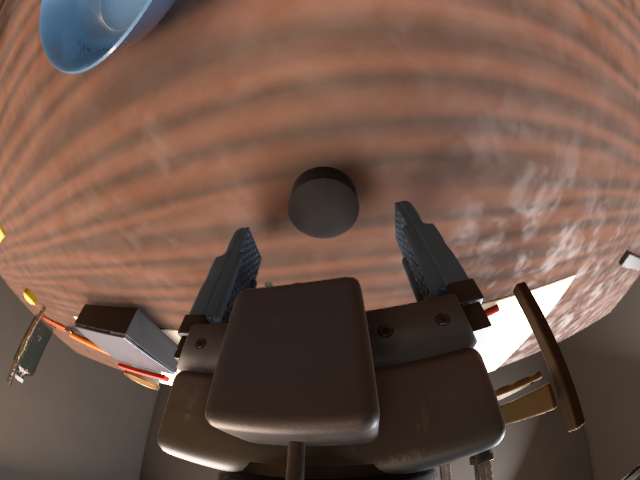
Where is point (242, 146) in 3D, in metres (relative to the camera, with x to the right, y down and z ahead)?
(-0.048, -0.058, 0.139)

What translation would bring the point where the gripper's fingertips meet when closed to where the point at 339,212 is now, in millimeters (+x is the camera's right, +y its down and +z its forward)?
(9, -11, -19)

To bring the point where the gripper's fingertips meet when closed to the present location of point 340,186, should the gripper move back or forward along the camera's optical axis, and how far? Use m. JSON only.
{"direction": "back", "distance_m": 0.023}

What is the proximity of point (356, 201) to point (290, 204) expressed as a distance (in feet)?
0.13

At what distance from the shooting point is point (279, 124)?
5.13 inches

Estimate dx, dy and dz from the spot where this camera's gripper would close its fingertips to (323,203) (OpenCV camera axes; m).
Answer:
(0.000, -0.015, -0.023)

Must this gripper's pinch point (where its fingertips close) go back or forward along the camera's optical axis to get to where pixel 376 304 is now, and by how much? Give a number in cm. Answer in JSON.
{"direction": "forward", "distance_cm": 8.2}

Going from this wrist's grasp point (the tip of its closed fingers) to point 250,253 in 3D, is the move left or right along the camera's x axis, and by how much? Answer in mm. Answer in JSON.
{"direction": "left", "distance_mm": 47}

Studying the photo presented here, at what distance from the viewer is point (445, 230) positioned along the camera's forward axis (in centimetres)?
17.8

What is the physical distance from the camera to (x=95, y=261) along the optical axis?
0.21 meters

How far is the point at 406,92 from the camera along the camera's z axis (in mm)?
115

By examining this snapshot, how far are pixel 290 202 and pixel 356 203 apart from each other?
3.9 cm

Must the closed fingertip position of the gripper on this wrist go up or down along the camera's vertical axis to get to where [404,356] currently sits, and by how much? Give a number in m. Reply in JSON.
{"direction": "down", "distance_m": 0.036}

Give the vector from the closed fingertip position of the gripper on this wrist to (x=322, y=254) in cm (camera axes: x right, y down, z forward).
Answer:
(0.0, 1.7, 3.7)

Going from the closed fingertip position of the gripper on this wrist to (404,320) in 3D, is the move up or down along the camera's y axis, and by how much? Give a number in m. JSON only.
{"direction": "down", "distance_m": 0.029}

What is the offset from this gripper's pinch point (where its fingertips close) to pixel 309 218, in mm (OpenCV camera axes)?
(-8, -7, -16)

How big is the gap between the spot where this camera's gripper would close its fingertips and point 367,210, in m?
0.04

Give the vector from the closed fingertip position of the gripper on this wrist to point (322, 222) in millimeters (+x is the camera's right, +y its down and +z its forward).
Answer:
(-1, -5, -15)

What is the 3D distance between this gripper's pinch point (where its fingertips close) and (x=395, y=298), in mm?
124

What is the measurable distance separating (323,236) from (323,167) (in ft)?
0.14
